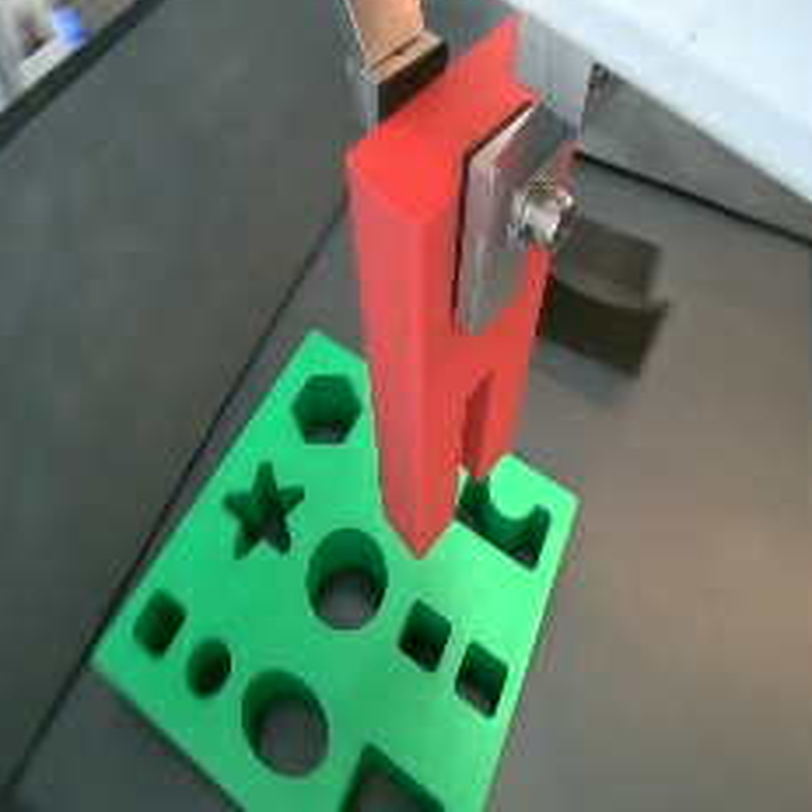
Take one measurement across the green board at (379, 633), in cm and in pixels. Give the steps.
Actual span: about 23.0 cm
Edge pixels: (189, 511), (510, 717)
Apparent span = sqrt((510 - 189)^2 + (717 - 511)^2) = 381 px
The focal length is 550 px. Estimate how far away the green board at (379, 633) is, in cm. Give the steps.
Depth = focal length * actual span / apparent span = 550 * 23.0 / 381 = 33.2 cm
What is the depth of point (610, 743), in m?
0.362
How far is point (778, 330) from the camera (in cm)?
54.1
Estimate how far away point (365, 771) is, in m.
0.333
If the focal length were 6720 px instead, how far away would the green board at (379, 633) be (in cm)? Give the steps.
Depth = focal length * actual span / apparent span = 6720 * 23.0 / 381 = 405.7 cm
